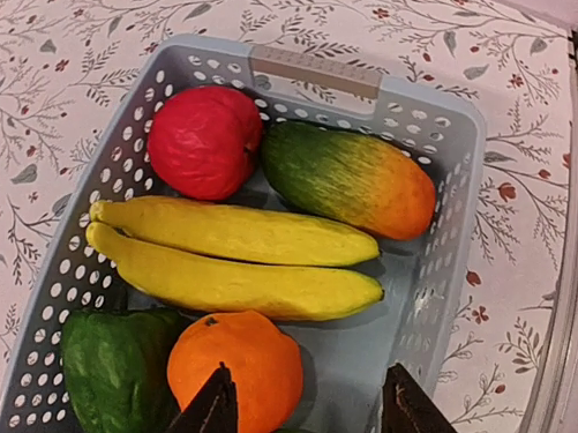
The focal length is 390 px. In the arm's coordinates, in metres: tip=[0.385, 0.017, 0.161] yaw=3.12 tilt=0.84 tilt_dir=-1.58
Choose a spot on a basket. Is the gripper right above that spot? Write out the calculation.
Basket: pixel (435, 126)
Going straight down, the gripper lands at: (311, 356)
Gap right in the image ≈ 0.077 m
Gap up in the image ≈ 0.126 m
Image right, in the arm's axes = (cos(yaw), sin(yaw)) = (cos(3.12), sin(3.12)) = (-1.000, 0.022)
Image up, in the arm's axes = (-sin(yaw), cos(yaw)) = (-0.022, -1.000)
Move = gap right × image right + gap up × image up = 0.077 × (-1.000, 0.022) + 0.126 × (-0.022, -1.000) = (-0.080, -0.124) m
New position = tip + move = (0.385, 0.017) + (-0.080, -0.124) = (0.305, -0.107) m
Length of the move = √((-0.080)² + (-0.124)²) = 0.148 m
Lined up (within 0.02 m)? 0.148 ≥ 0.02, so no
